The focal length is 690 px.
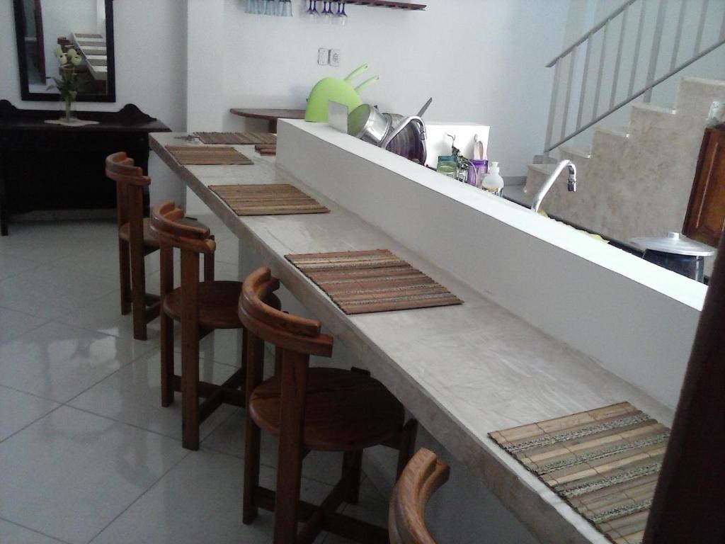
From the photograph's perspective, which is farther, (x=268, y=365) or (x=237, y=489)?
(x=268, y=365)

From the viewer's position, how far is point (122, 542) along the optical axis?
1.87 m

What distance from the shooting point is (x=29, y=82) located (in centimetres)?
450

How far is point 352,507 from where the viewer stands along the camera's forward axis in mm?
2072

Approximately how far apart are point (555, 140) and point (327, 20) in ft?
8.67

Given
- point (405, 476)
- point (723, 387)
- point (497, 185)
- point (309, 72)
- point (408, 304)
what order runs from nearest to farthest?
point (723, 387) → point (405, 476) → point (408, 304) → point (497, 185) → point (309, 72)

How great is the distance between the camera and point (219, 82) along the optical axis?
4887mm

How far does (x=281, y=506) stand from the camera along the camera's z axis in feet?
5.23

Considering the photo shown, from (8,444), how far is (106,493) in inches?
17.7

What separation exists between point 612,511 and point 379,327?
2.10 ft

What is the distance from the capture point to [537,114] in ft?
22.2

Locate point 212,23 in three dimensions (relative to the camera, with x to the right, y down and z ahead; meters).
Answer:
(-1.03, -1.71, 4.74)

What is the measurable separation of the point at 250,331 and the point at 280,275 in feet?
1.04

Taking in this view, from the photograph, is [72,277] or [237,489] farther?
[72,277]

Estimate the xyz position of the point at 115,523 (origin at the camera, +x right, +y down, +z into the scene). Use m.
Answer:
(-0.69, 0.71, 1.94)

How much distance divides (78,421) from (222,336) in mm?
889

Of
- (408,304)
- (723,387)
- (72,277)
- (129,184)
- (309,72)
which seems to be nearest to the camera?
(723,387)

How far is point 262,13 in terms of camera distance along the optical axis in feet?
16.6

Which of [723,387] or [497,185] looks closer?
[723,387]

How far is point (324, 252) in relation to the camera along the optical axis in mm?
1908

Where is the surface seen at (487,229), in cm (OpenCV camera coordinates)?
(29, -10, 162)

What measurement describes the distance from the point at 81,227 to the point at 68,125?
0.76 meters

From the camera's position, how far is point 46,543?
185 centimetres
